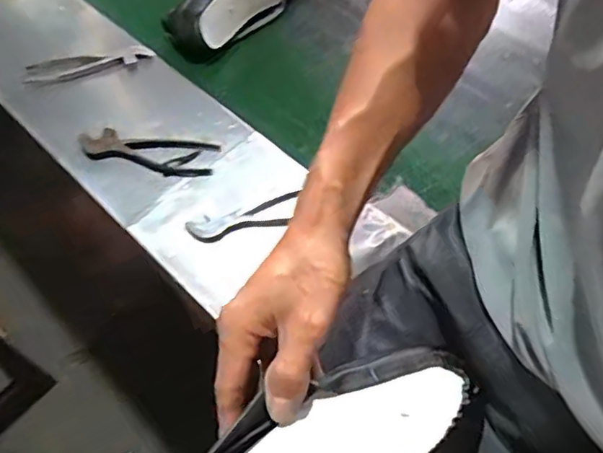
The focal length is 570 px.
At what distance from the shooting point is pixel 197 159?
76.8 centimetres

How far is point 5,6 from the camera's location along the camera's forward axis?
1.010 m

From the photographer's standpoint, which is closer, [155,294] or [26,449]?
[26,449]

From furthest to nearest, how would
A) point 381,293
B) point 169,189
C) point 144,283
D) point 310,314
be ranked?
point 144,283
point 169,189
point 381,293
point 310,314

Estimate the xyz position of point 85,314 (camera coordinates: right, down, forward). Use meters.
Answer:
(-0.518, 0.210, 1.363)

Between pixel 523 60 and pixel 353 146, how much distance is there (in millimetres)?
614

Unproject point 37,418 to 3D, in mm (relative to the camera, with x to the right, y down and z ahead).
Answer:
(-592, 429, 1274)

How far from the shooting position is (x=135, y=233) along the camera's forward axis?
2.341 ft

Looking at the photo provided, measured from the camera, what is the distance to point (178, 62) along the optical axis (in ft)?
2.926

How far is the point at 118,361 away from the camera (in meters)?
1.370

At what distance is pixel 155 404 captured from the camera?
135.9cm

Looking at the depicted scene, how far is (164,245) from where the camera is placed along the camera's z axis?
701 millimetres

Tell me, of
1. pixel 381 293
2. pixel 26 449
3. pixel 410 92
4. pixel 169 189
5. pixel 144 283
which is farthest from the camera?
pixel 144 283

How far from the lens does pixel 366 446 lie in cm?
36.4

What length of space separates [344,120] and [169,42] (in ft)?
2.023

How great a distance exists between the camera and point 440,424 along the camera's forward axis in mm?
385

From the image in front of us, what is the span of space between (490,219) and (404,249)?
8.9 cm

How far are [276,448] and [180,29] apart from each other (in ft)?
2.379

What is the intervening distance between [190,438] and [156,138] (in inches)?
32.32

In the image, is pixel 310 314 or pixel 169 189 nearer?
pixel 310 314

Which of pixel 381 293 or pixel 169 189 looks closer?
pixel 381 293

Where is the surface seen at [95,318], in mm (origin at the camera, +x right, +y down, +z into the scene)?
(-498, 222, 1374)

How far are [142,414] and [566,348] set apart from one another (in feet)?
3.895
